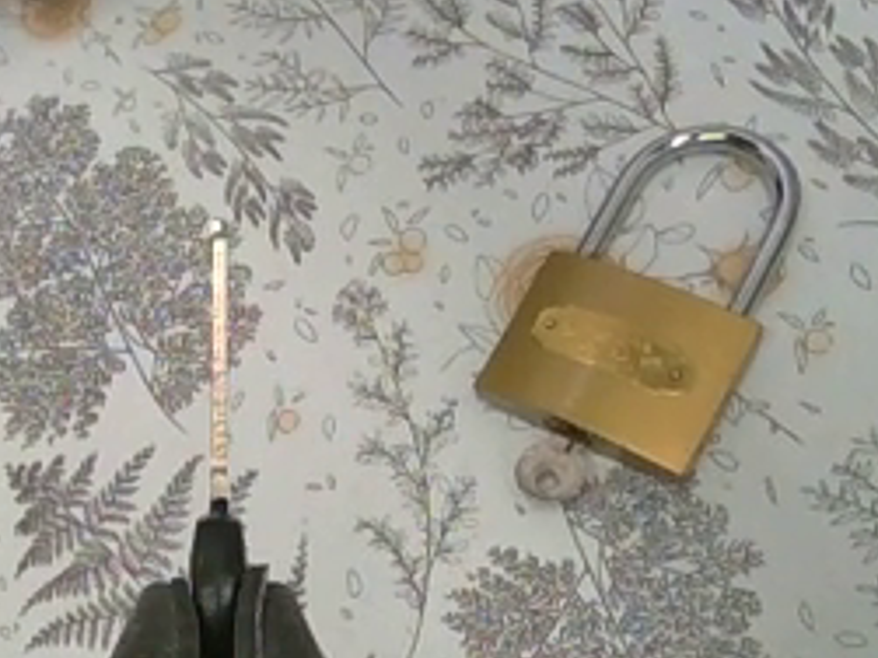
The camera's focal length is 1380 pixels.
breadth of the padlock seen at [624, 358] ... 6.2 centimeters
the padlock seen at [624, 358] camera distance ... 39.0 centimeters
